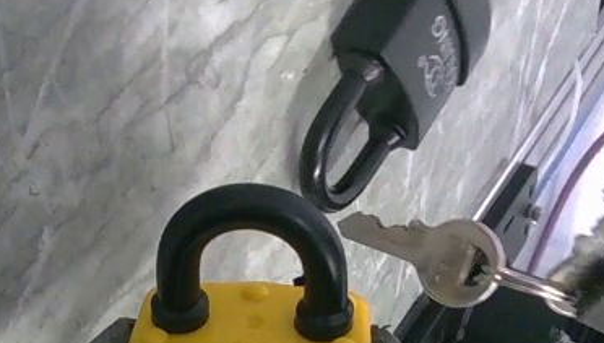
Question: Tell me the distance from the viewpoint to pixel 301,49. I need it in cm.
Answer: 20.8

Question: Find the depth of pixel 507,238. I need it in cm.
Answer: 44.1

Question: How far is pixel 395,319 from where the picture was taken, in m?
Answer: 0.343

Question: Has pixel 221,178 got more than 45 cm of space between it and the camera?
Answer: no

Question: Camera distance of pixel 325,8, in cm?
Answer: 21.3

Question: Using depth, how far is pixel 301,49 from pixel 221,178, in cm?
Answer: 4.5

